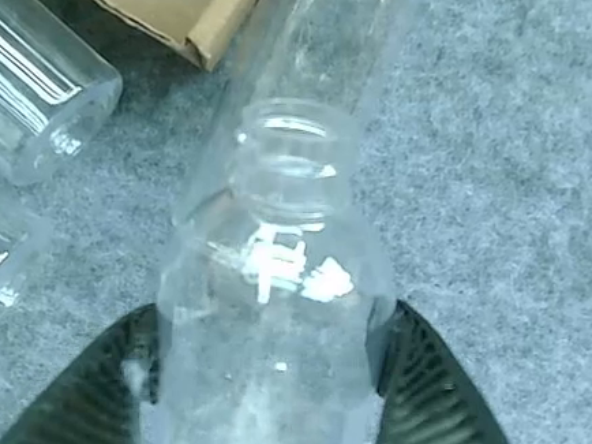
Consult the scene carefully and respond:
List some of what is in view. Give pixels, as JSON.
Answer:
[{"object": "bottle", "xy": [277, 247]}]

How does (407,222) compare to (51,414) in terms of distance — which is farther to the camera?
(407,222)

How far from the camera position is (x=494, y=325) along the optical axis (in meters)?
0.205

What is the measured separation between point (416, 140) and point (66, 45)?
108 mm

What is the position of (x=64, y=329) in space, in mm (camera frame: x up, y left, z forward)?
(-34, 74, 196)

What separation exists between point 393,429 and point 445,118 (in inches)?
4.93

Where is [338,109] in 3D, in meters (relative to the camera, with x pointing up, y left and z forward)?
(0.032, -0.012, 0.175)

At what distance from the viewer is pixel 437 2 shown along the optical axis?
0.633 feet

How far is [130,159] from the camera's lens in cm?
19.2

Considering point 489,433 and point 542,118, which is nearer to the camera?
point 489,433

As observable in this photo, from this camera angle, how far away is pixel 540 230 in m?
0.203

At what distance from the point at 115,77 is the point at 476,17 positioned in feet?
0.370

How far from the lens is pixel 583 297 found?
0.206 meters

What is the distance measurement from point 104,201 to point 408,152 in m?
0.098

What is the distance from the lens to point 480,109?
0.647ft

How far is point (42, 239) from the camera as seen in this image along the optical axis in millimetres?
193

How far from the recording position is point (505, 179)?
20.0cm
